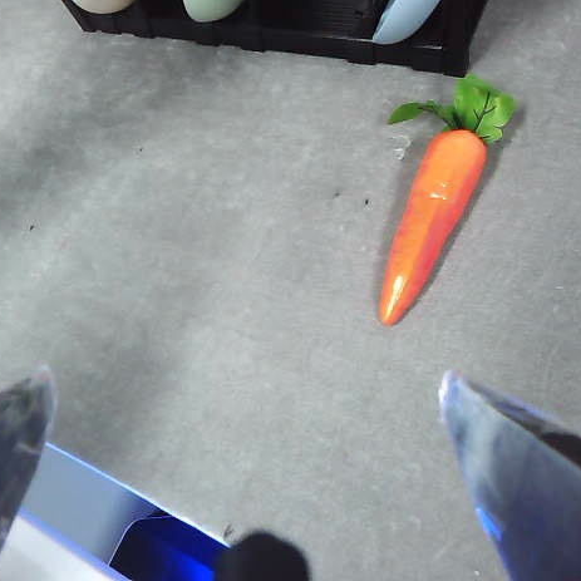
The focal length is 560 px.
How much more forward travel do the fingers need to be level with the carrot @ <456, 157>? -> 26.1cm.
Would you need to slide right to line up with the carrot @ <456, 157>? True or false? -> True.
